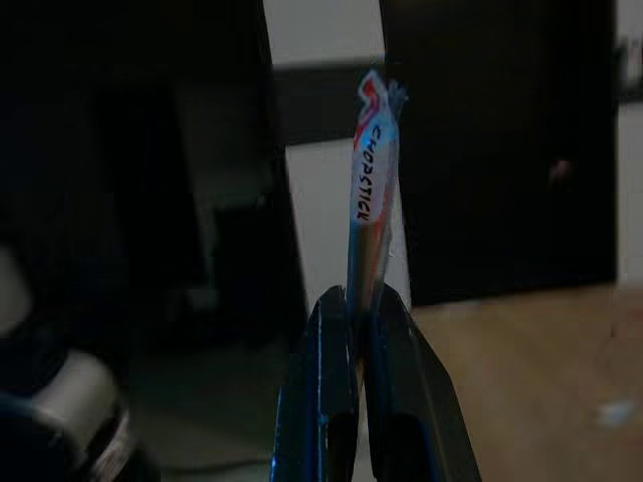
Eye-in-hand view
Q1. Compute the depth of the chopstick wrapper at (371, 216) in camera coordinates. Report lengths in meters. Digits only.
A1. 0.083

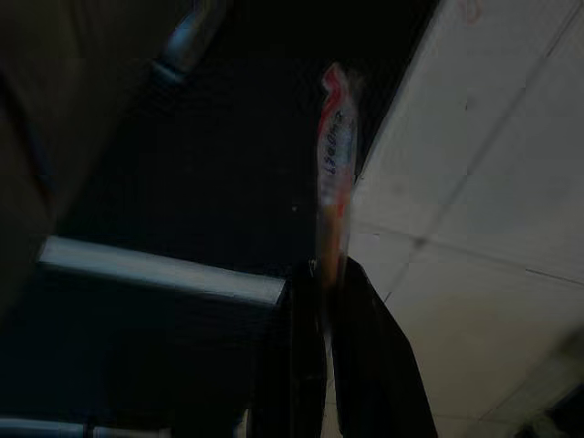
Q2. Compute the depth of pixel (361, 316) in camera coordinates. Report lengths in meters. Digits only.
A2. 0.078

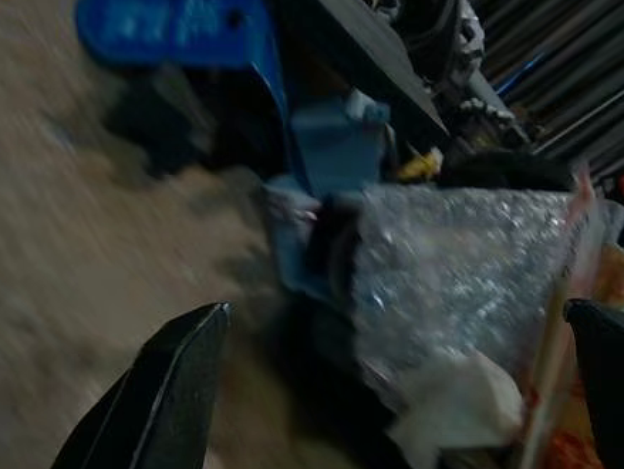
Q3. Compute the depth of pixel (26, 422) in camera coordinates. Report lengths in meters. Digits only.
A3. 0.148

